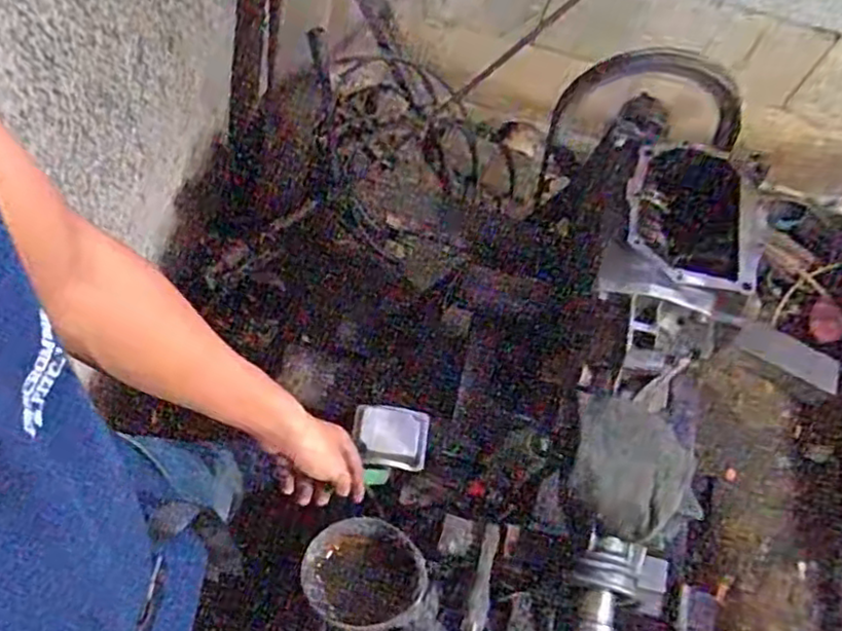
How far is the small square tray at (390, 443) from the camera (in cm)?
81.1
